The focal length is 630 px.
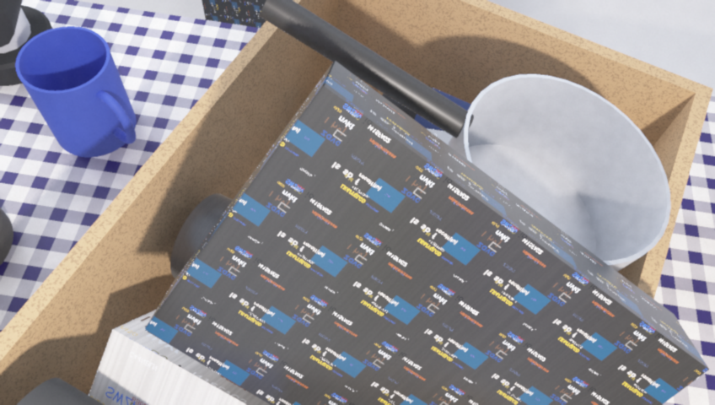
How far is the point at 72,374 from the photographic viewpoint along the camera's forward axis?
1.696ft

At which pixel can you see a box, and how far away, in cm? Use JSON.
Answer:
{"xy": [408, 280], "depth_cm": 36.6}

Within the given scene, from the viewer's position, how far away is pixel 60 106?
0.63 metres

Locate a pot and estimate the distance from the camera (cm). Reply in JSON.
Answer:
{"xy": [528, 142], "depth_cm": 57.9}

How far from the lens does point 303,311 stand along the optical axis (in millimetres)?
381

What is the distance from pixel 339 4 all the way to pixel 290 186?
0.42 metres

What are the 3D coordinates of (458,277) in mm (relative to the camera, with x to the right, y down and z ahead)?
(58, 43, 363)

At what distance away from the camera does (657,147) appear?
63.1 cm

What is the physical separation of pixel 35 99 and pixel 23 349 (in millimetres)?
297

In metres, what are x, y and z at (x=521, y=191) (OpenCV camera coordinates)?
(0.148, -0.010, 0.565)

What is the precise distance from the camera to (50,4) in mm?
821

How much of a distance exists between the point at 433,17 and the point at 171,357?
42.6 centimetres

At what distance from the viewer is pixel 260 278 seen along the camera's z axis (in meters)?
0.37

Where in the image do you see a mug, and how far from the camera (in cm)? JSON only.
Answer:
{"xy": [82, 105], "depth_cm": 63.4}

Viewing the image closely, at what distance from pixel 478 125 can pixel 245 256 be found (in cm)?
26.5

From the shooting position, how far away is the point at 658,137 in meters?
0.64

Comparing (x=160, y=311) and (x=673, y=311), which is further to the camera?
(x=673, y=311)

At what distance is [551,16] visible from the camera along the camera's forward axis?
1.92 m

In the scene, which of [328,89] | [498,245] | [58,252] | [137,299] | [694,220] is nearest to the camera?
[328,89]

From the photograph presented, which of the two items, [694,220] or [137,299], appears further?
[694,220]
